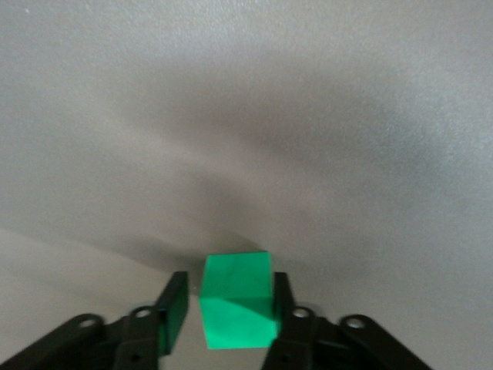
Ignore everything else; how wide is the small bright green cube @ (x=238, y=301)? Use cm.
Around 3.2 centimetres across.

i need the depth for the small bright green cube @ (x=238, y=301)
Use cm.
It's 12.7 centimetres away.

